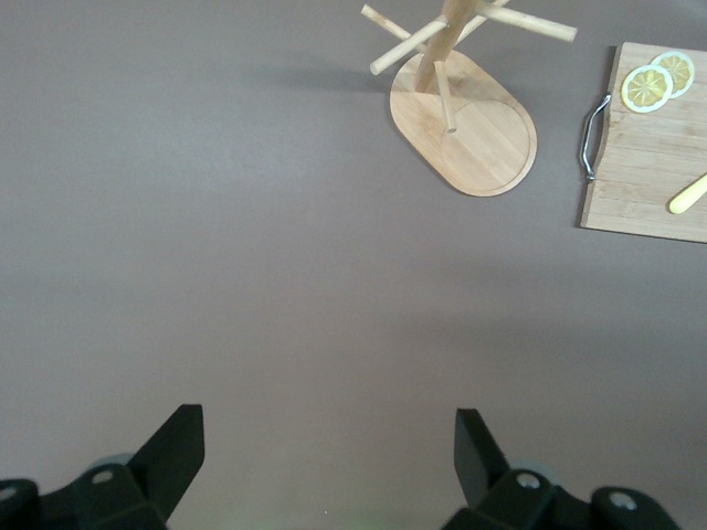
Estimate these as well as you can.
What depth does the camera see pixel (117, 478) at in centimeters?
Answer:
10.3
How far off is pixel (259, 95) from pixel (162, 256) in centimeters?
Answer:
26.4
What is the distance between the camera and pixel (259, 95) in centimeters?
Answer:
57.5
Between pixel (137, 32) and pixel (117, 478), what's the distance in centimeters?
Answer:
63.6
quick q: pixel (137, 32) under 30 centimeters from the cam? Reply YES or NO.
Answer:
NO
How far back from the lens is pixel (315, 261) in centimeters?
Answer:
60.9
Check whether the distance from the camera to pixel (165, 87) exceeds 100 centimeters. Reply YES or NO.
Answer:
NO
